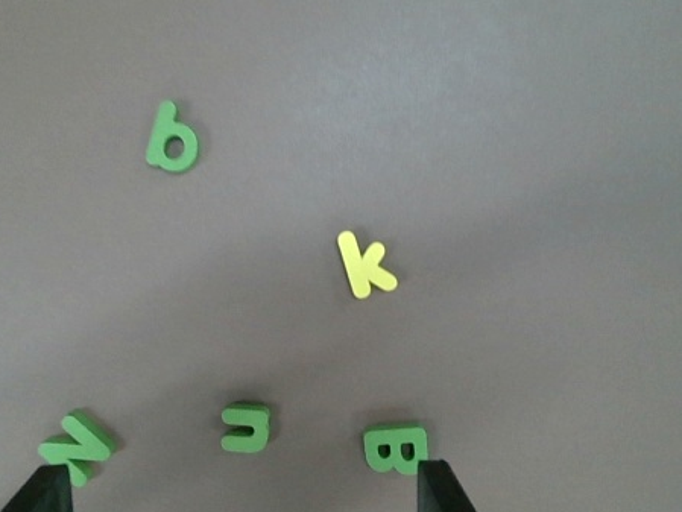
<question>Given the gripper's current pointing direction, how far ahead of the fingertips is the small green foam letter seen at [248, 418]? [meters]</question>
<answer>About 0.132 m, forward only.</answer>
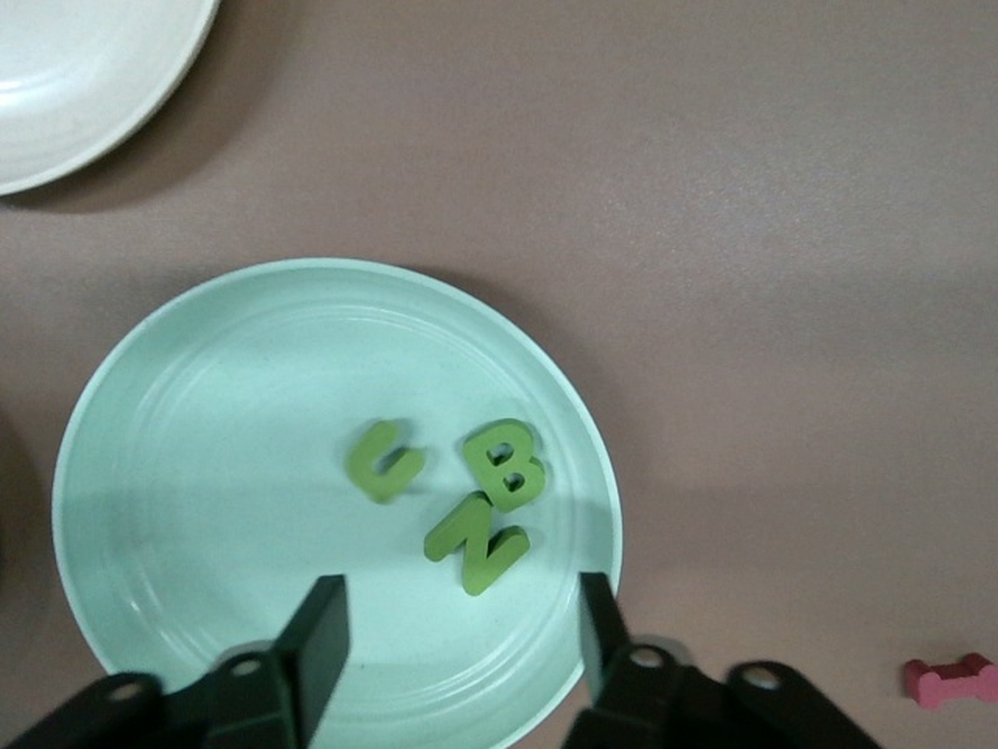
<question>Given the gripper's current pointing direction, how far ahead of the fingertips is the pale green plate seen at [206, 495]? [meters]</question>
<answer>About 0.070 m, forward only.</answer>
